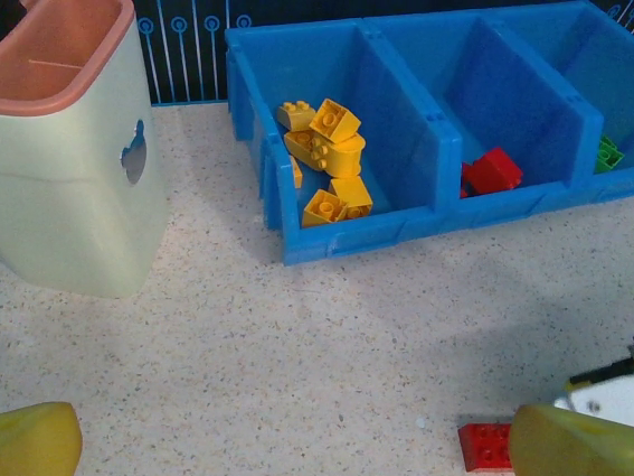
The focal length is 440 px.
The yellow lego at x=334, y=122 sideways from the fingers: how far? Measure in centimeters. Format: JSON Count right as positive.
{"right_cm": 3.8}
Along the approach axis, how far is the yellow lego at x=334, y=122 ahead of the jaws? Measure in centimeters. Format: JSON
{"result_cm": 36.5}
